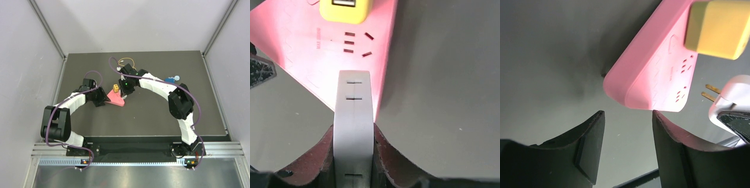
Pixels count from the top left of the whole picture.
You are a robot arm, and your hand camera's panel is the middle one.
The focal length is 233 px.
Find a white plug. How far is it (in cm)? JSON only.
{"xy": [353, 94], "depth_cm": 11.8}
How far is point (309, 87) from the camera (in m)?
0.198
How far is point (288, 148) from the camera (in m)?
0.300
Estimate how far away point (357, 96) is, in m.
0.117
